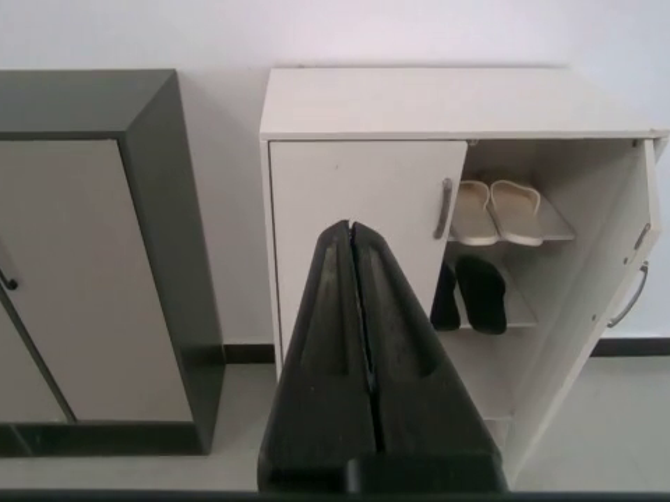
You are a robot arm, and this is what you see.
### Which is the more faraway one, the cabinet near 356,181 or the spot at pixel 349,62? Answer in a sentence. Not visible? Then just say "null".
The spot at pixel 349,62 is more distant.

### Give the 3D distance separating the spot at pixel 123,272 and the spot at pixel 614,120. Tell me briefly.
About 0.710 m apart.

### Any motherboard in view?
no

